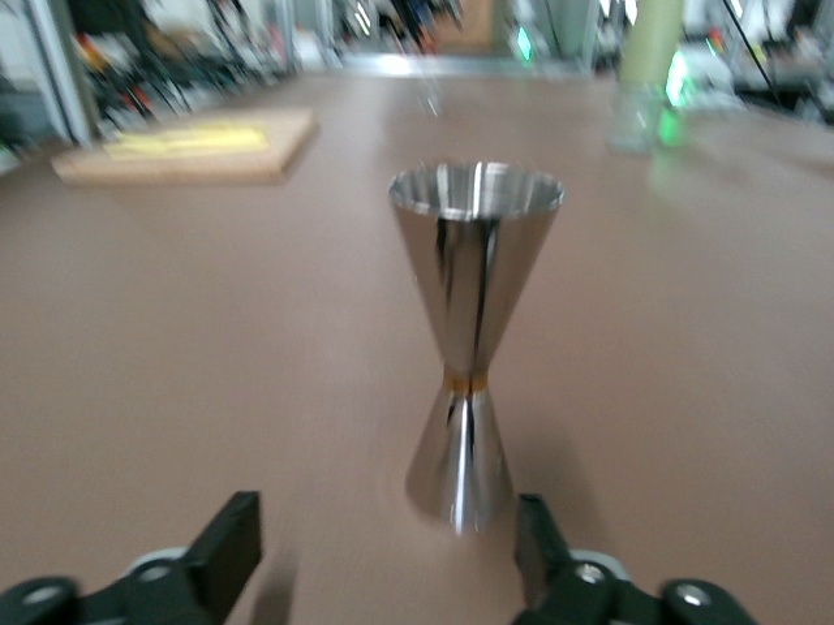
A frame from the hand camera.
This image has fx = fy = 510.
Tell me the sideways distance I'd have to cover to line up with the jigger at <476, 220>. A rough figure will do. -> right 2 centimeters
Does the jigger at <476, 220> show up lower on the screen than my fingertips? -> no
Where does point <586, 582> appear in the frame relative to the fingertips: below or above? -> below
